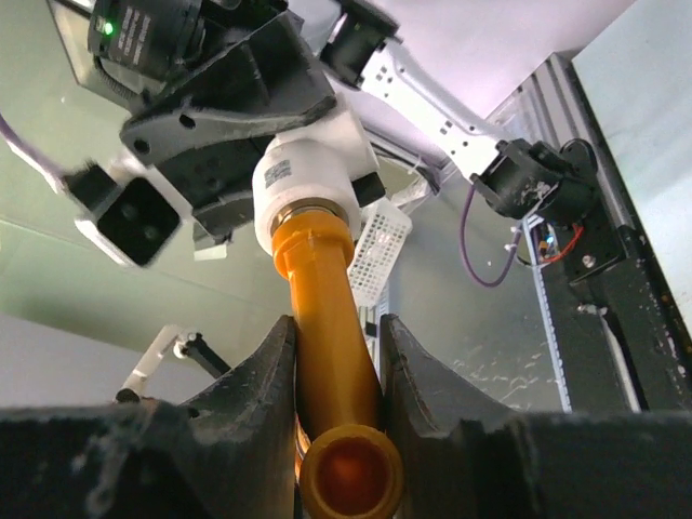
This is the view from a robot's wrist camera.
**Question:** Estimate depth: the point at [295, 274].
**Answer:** 14.3 centimeters

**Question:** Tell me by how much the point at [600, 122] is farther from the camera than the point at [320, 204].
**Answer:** 45.3 centimeters

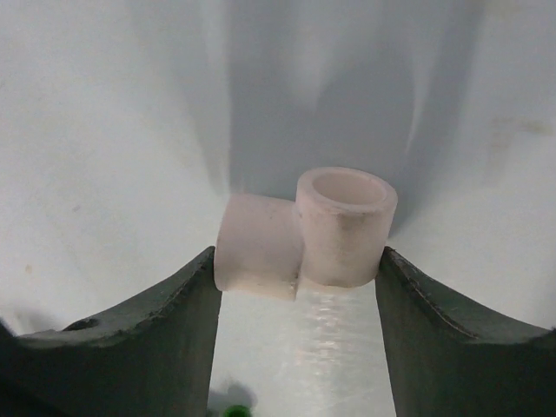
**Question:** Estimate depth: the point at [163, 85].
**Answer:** 14.2 centimeters

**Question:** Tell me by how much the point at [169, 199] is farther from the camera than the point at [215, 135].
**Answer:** 2.2 centimeters

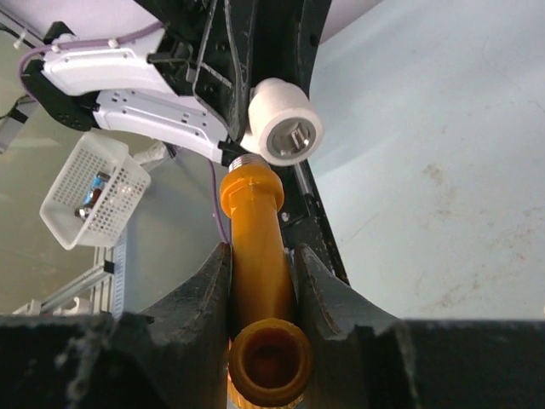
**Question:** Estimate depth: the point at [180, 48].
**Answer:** 35.7 centimeters

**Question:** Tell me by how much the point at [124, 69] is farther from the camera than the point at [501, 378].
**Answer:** 37.7 centimeters

